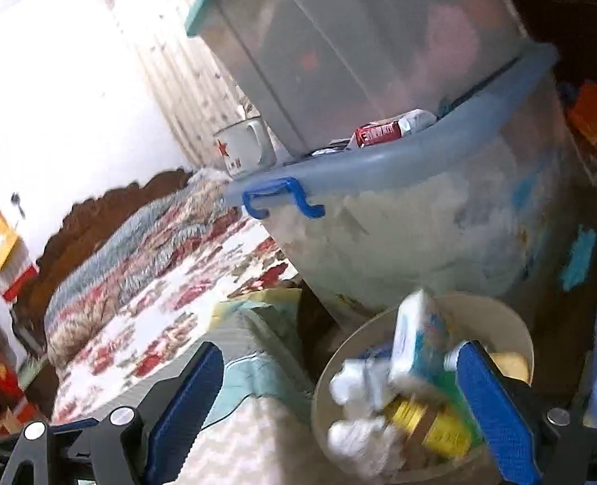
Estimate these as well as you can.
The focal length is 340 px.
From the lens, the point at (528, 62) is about 37.5 cm away.
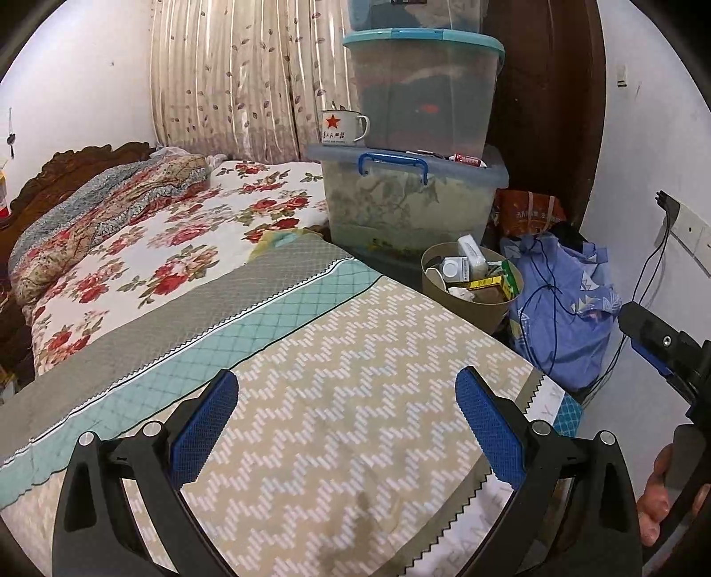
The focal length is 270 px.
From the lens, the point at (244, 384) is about 29.2 cm away.
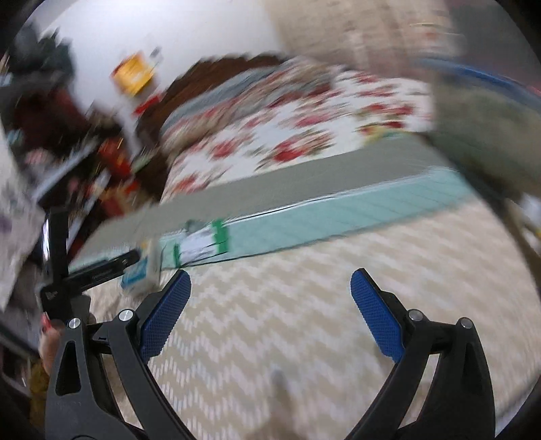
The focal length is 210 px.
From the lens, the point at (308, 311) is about 19.2 cm away.
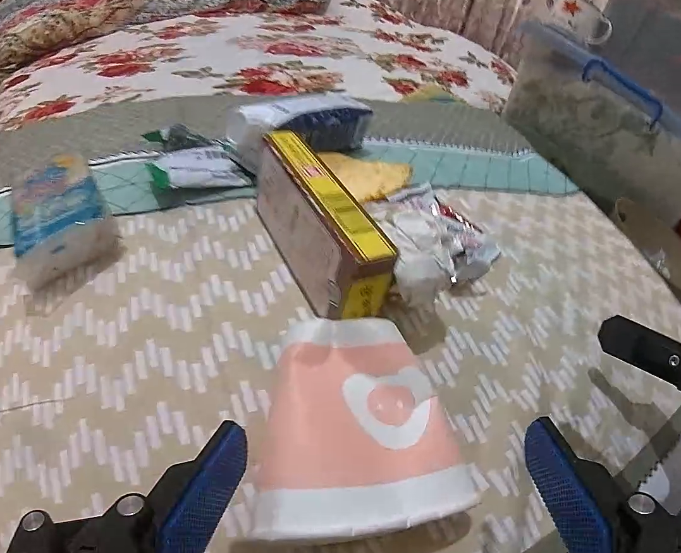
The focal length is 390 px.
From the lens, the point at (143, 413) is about 15.2 cm away.
